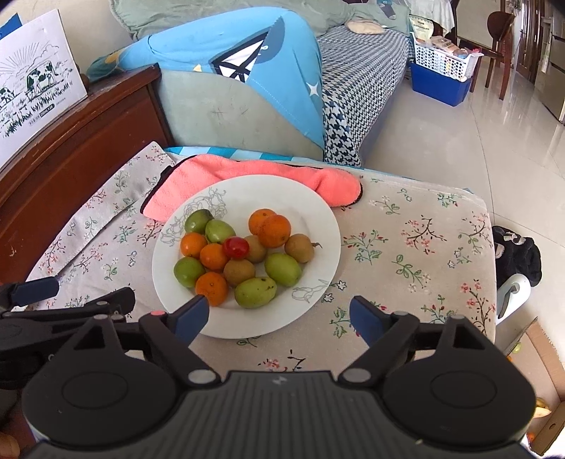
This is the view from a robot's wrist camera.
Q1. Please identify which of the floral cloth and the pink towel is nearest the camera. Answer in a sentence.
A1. Weighing the floral cloth against the pink towel for camera distance, the nearer is the floral cloth.

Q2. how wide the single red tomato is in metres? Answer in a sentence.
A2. A gripper closing on the single red tomato needs an opening of about 0.025 meters.

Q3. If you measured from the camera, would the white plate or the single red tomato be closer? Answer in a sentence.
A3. Depth-wise, of the white plate and the single red tomato, the nearer is the single red tomato.

